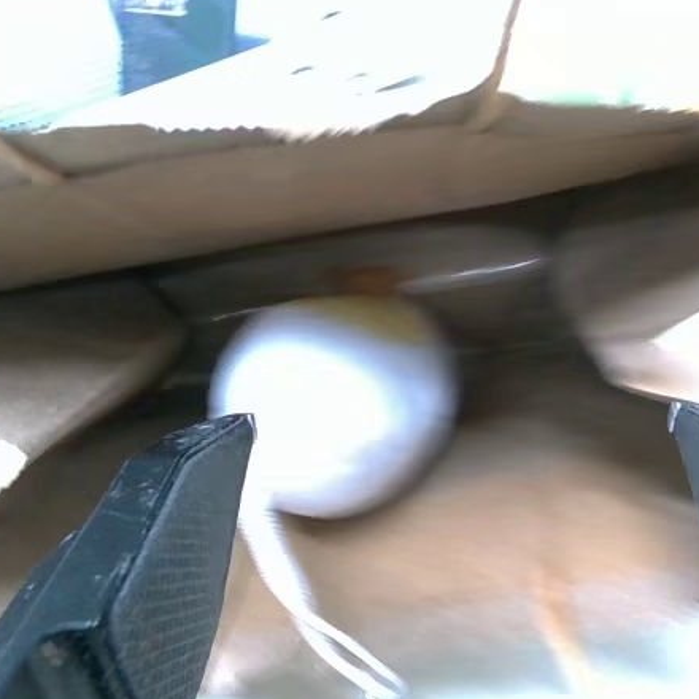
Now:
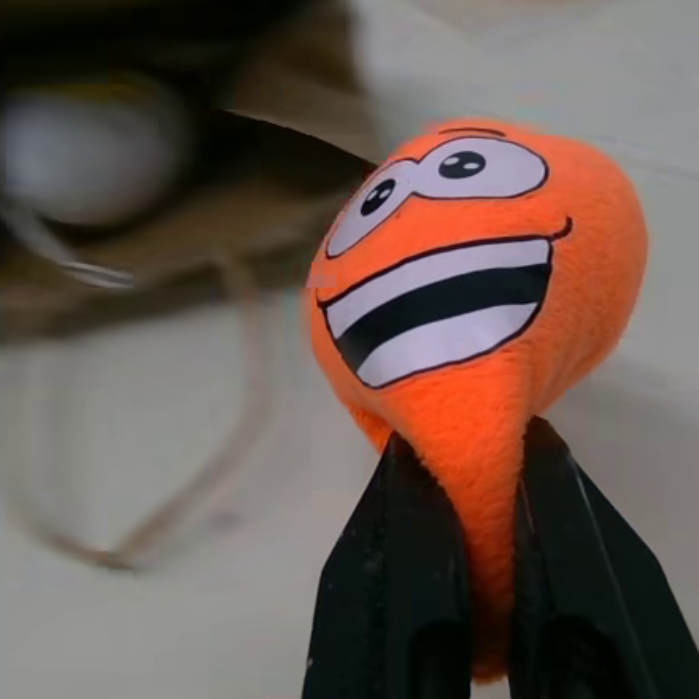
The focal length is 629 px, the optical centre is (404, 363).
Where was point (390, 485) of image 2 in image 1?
on the gripper
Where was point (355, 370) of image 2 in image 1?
moved
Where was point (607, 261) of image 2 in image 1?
out of view
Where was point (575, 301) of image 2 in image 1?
out of view
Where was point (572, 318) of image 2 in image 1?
out of view
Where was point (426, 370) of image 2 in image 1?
out of view
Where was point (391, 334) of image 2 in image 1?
out of view
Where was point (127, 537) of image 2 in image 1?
out of view
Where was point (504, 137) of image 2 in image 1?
out of view
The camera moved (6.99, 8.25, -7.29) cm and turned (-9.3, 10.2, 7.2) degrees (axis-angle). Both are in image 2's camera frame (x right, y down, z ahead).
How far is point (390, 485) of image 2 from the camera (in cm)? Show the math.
In image 1: it moves with the camera, so can't triangulate
Estimated depth: about 7.5 cm
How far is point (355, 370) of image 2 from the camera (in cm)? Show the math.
In image 1: it moved, so can't triangulate
Estimated depth: about 9.5 cm
